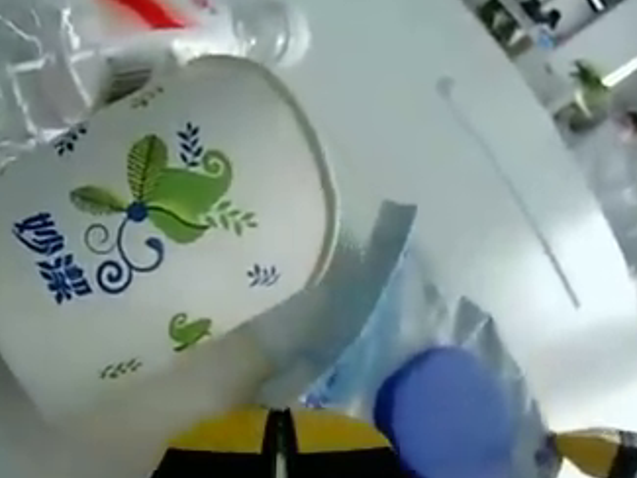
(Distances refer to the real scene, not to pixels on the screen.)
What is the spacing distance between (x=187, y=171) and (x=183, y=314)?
28mm

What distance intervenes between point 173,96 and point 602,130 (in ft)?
5.361

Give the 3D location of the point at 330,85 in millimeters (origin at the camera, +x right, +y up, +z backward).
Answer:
(9, 93, -241)

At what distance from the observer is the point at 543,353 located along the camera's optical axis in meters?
0.301

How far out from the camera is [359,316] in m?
0.165

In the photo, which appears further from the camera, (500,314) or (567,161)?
(567,161)

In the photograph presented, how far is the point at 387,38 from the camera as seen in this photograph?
1.124 feet

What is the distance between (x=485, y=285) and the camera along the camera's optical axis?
26.8 centimetres

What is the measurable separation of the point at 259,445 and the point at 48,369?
5.4cm

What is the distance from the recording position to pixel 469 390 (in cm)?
18.4

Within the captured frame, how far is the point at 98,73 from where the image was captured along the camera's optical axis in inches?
3.58

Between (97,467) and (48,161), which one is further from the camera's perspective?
(97,467)

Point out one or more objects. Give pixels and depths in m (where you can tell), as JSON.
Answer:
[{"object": "clear plastic water bottle", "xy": [22, 63]}, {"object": "white paper cup", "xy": [155, 245], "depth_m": 0.070}]

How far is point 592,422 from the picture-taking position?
351mm

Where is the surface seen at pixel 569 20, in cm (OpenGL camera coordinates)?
(341.2, 280.2, -419.4)

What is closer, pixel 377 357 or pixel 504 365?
pixel 377 357

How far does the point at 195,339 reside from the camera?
8.5 cm

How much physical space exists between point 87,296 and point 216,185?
3.3cm
